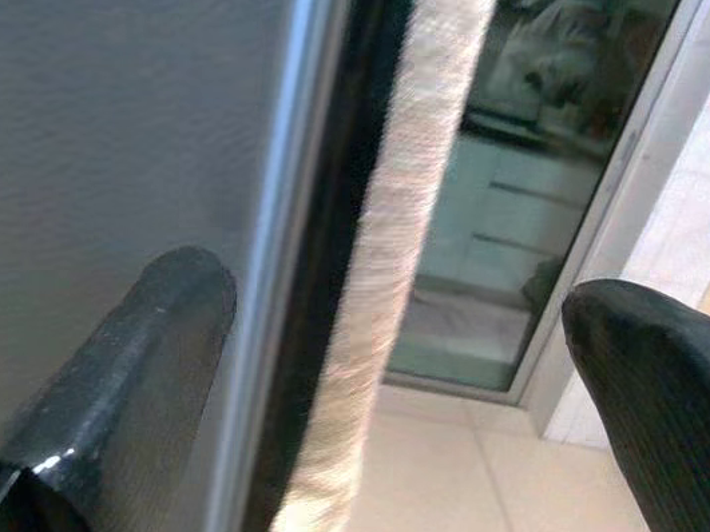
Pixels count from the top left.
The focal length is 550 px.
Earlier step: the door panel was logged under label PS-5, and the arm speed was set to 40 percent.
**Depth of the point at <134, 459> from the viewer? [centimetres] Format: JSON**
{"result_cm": 6.3}

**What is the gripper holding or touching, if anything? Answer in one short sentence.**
The gripper doesn't appear to be holding anything, though a strip of pale fabric hangs between its fingers.

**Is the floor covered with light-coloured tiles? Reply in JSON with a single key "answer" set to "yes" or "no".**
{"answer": "yes"}

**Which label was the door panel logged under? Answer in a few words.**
PS-5

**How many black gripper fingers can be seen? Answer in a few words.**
Two fingers

